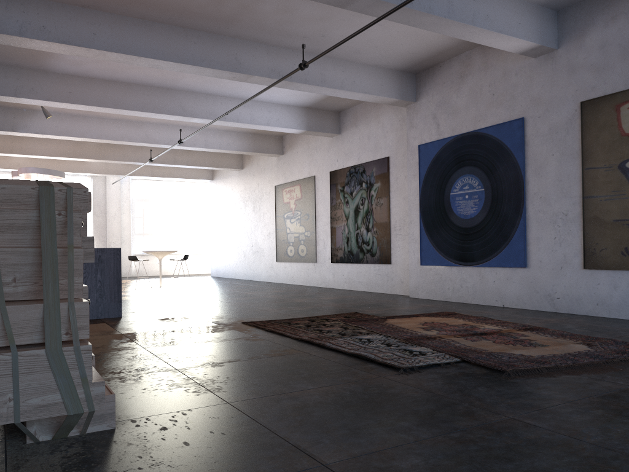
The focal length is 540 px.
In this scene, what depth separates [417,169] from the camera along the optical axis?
31.6 ft

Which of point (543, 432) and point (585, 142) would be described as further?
point (585, 142)

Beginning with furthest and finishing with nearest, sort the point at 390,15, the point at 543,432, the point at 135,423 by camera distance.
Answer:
the point at 390,15
the point at 135,423
the point at 543,432

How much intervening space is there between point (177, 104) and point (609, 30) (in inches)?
289

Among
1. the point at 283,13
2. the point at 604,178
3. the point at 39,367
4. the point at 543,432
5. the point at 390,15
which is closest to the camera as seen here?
the point at 39,367

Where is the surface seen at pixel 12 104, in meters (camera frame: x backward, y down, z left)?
(-11.14, -2.93, 6.66)

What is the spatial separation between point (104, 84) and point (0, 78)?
1570 mm

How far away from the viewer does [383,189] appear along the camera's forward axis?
35.6 ft

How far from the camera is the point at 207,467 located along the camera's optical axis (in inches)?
87.2

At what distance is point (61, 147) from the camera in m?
14.5

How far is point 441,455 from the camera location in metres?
2.30

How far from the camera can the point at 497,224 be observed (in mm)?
8057

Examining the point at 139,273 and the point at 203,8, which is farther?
the point at 139,273

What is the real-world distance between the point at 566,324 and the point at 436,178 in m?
3.83

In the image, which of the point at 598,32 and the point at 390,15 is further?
the point at 598,32

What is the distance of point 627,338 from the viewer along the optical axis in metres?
5.11

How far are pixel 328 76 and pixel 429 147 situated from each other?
6.87 feet

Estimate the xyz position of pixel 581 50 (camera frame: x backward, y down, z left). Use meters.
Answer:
(-6.88, -2.49, -3.08)

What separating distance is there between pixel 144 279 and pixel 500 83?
14.2 meters

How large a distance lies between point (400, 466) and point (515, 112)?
21.8ft

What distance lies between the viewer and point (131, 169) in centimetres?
1810

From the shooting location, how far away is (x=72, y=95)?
30.7 ft

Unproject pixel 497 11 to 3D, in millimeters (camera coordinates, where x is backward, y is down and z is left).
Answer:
(-6574, -2857, -1926)
